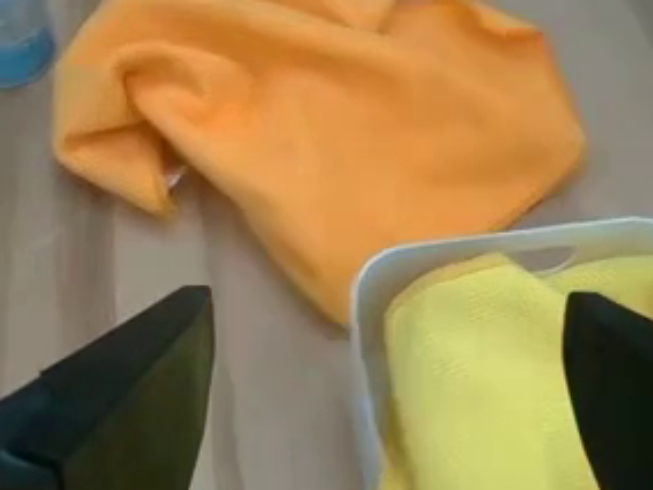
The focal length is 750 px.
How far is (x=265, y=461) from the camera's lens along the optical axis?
1.004 ft

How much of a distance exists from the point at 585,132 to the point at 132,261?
251 millimetres

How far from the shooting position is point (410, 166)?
36.9 centimetres

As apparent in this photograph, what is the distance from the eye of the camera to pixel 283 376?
1.064 ft

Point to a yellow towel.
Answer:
(552, 371)

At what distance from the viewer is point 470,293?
256 millimetres

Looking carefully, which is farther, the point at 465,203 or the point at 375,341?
the point at 465,203

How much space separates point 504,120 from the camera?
37.3 cm

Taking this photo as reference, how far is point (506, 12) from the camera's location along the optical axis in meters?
0.455

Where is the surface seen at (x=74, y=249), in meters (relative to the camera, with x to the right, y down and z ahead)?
(-0.116, 0.002, 0.346)

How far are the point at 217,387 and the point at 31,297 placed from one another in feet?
0.305

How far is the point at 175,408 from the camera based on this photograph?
0.087 m

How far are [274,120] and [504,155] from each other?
11.7 cm

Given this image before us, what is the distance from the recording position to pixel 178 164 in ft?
1.203

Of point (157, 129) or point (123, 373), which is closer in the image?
point (123, 373)

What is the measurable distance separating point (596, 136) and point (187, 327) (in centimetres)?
36.6

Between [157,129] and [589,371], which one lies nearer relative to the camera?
[589,371]

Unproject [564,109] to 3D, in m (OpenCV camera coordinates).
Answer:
(0.130, -0.074, 0.403)
